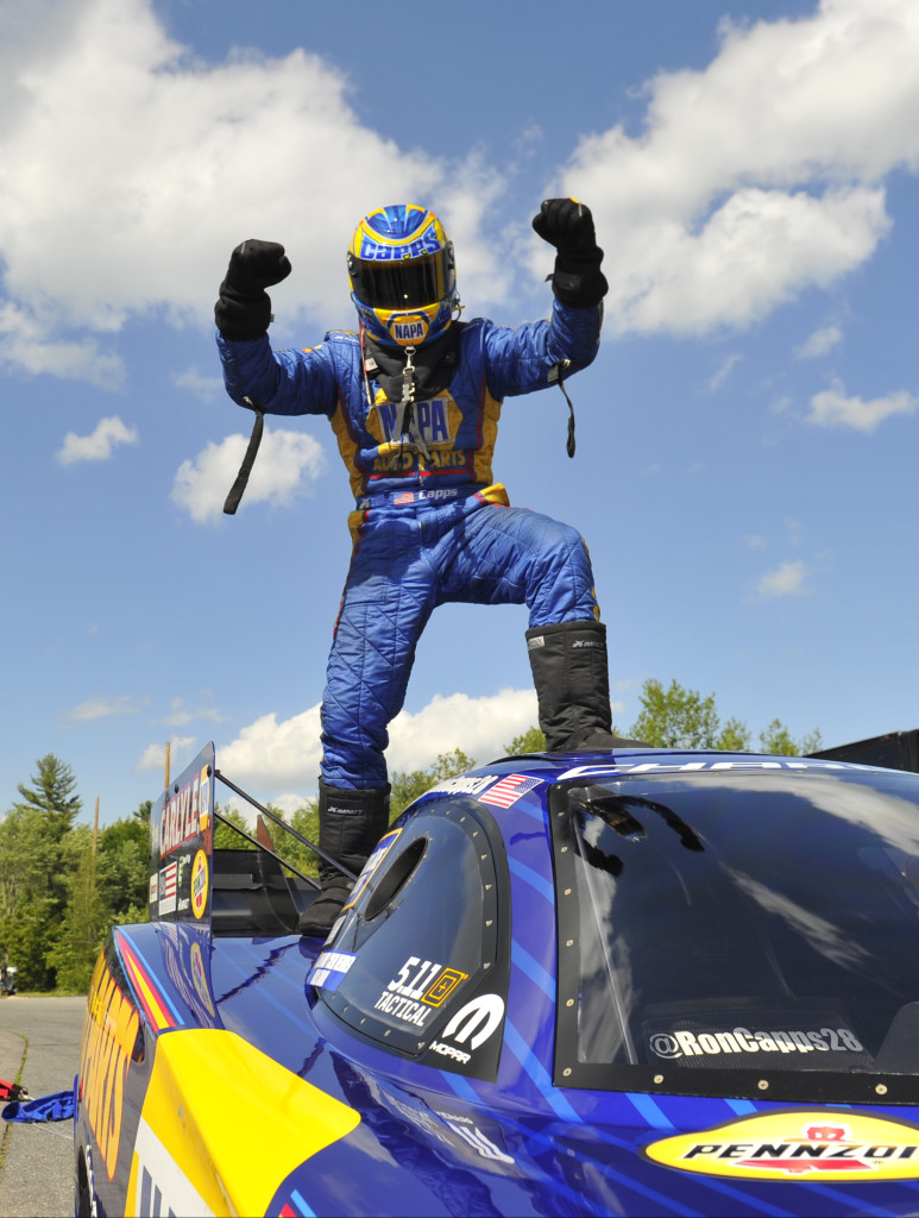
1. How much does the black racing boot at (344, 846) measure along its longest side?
Approx. 0.37 metres.
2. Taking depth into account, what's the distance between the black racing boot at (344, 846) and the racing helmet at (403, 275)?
Approx. 1.40 metres.
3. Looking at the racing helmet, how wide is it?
Approx. 0.26 metres.
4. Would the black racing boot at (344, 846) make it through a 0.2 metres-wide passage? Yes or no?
Yes.
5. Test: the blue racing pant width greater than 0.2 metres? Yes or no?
Yes.
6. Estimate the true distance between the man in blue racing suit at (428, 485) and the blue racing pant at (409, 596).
Approx. 0.29 metres.
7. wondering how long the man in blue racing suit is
Approx. 1.77 metres.
